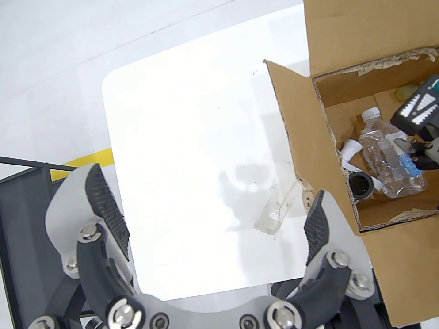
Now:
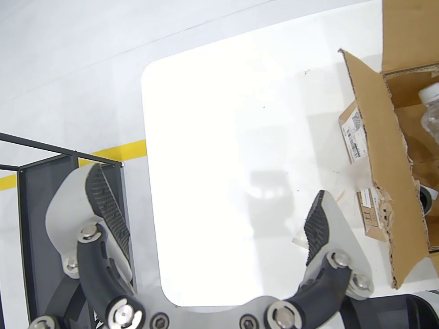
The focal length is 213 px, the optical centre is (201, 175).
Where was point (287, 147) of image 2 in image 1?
[245, 145]
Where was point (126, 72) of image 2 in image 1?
[93, 79]
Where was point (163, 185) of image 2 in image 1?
[134, 190]
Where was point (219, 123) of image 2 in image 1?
[181, 126]
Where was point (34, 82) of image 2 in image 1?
out of view
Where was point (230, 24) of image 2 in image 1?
[194, 27]
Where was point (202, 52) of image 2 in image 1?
[161, 60]
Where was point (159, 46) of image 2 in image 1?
[126, 51]
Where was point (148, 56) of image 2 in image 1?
[115, 62]
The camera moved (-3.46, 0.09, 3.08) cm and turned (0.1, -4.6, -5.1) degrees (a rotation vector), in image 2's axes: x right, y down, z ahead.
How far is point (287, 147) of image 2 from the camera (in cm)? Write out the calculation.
Same point in image 1: (245, 145)
Lens distortion: small
With the camera's turn undone = (245, 145) rotated by (-0.1, 4.6, 5.1) degrees = (266, 150)
Shift in x = 266 - 287 = -21 px
Pixels from centre = 266 - 201 = 65 px
Depth = (focal length × move right - pixels from centre × move ahead) / shift = (213 × (-3.46) - 65 × 3.08) / (-21) = (-736.98 - 200.2) / (-21) = -937.18 / (-21) = 44.6 cm
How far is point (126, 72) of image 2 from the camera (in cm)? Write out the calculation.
Same point in image 1: (93, 79)
Lens distortion: small
With the camera's turn undone = (93, 79) rotated by (-0.1, 4.6, 5.1) degrees = (122, 75)
Shift in x = 122 - 126 = -4 px, too small to triangulate
Depth ≈ 131.0 cm
